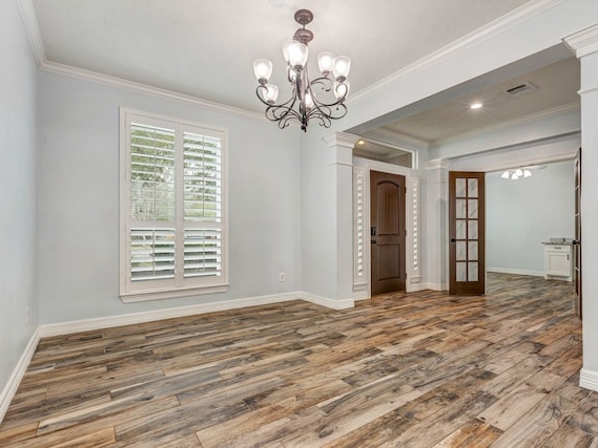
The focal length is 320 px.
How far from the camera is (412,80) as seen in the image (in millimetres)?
3288

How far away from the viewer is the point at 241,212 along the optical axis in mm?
4423

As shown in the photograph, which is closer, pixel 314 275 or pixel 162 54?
pixel 162 54

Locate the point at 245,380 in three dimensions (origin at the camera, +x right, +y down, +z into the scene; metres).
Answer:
(-0.38, 1.12, 2.27)

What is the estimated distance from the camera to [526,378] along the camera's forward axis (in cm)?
228

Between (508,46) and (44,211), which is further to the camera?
(44,211)

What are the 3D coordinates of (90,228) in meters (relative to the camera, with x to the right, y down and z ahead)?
(-2.25, 0.05, 3.43)

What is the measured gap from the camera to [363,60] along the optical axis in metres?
3.17

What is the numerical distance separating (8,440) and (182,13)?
2962 mm

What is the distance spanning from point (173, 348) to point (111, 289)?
122cm

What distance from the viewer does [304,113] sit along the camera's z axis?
2639 mm

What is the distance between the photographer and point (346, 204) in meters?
4.46

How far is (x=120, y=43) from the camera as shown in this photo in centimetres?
291

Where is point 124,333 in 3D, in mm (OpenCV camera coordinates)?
(-1824, 1142, 3319)

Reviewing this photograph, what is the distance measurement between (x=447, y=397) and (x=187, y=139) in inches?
148

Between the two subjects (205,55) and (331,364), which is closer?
(331,364)

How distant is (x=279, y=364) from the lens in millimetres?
2529

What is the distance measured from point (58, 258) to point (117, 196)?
84cm

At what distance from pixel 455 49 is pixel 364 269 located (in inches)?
123

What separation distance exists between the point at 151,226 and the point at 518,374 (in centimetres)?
379

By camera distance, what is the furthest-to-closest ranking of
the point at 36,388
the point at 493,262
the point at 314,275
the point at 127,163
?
the point at 493,262 → the point at 314,275 → the point at 127,163 → the point at 36,388

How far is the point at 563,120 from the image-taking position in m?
4.28

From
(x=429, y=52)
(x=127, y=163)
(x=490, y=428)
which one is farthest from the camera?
(x=127, y=163)
